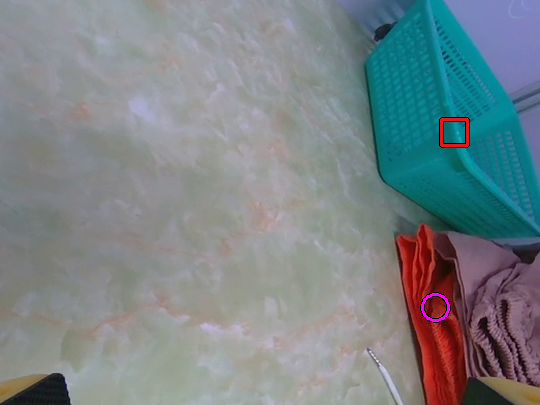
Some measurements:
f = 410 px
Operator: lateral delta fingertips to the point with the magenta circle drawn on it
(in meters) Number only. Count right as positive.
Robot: 0.179
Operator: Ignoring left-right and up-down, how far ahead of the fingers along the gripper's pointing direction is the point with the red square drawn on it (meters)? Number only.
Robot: 0.326
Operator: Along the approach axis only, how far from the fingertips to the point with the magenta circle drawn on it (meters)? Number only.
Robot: 0.272
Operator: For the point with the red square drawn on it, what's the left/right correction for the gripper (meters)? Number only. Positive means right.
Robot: 0.182
